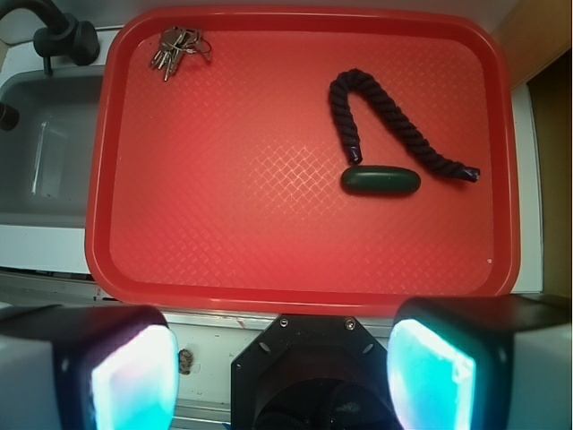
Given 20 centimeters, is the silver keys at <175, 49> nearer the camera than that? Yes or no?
no
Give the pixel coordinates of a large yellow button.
not in frame
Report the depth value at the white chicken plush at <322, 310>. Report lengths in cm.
no white chicken plush visible
